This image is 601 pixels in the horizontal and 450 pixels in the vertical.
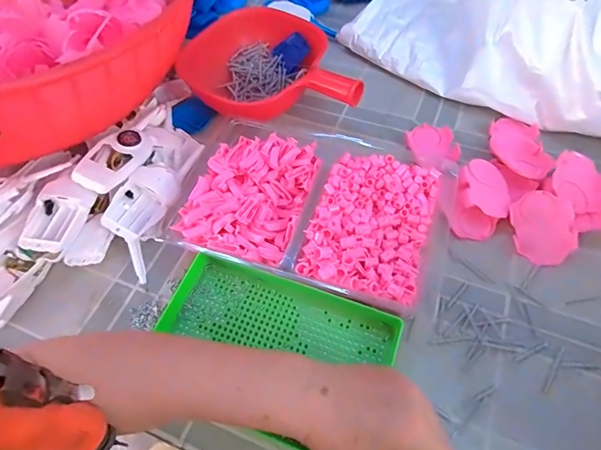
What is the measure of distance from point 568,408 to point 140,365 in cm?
40.6

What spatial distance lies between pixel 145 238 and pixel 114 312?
0.10 m

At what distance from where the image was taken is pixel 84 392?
23.4 centimetres

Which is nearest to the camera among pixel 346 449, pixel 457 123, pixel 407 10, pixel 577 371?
pixel 346 449

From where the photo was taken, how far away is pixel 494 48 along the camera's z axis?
0.52 metres

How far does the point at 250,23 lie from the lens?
64.1 centimetres

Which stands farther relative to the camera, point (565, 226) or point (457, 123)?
point (457, 123)

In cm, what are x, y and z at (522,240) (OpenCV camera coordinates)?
(27.2, 1.8, 45.9)

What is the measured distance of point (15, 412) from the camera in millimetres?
199

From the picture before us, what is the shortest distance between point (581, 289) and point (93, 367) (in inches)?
19.67

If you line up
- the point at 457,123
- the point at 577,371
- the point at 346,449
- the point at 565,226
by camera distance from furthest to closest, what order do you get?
1. the point at 457,123
2. the point at 565,226
3. the point at 577,371
4. the point at 346,449

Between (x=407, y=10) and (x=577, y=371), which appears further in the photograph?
(x=407, y=10)

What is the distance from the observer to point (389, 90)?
0.62 metres

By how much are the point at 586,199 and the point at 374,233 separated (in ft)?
0.87

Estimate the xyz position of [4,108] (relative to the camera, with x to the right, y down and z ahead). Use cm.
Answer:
(-28.0, -11.2, 36.8)

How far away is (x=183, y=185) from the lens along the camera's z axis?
1.715 ft

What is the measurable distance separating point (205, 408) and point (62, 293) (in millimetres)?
301

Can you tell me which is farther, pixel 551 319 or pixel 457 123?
pixel 457 123

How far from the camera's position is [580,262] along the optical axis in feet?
1.44

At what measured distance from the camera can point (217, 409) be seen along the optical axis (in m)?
0.29

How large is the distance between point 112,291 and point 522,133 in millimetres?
597

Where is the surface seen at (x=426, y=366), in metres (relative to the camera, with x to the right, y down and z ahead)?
(0.135, 0.150, 0.408)

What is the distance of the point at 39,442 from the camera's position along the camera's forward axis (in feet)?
0.75
